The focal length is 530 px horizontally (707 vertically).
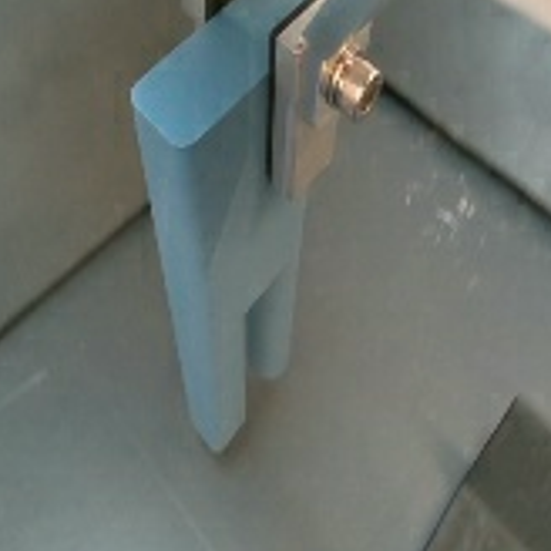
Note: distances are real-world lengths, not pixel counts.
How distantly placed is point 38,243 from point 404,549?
221 mm

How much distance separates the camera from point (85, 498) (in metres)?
0.249

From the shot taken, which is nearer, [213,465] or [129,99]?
[213,465]

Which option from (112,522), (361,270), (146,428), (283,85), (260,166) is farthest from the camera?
(361,270)

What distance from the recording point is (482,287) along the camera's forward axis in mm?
318

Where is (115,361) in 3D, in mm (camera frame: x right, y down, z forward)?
(-86, 35, 280)

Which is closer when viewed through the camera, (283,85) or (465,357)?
(283,85)

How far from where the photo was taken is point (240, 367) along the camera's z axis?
21.4 centimetres

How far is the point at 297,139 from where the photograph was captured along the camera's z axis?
0.141 metres

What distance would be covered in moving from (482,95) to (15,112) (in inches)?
11.35

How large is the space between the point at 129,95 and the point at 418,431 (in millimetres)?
215

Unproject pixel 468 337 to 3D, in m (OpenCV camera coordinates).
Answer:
(0.107, 0.026, 0.303)

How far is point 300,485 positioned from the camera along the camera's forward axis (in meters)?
0.261

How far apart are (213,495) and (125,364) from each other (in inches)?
2.79

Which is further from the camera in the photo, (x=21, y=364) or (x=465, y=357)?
(x=465, y=357)

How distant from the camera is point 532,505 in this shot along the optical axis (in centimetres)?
24.7

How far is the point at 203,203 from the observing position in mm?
141

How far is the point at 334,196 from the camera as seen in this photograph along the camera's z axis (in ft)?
1.115

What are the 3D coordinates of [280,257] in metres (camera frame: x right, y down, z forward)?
(0.002, -0.005, 0.193)

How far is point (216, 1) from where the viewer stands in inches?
5.51

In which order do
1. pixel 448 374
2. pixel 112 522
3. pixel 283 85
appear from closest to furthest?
1. pixel 283 85
2. pixel 112 522
3. pixel 448 374

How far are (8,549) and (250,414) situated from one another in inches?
4.81

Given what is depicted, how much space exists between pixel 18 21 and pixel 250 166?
0.629ft
